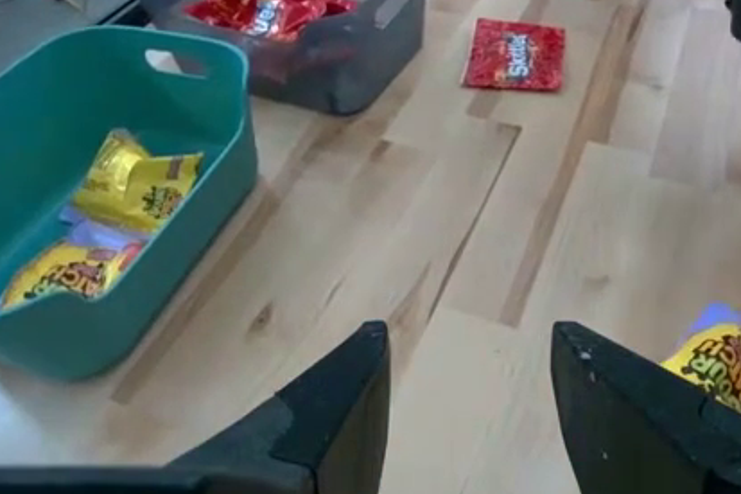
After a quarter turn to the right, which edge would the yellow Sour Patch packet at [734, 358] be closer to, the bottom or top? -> Bottom.
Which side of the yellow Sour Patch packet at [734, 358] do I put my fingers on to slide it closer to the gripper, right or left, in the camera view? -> Right.
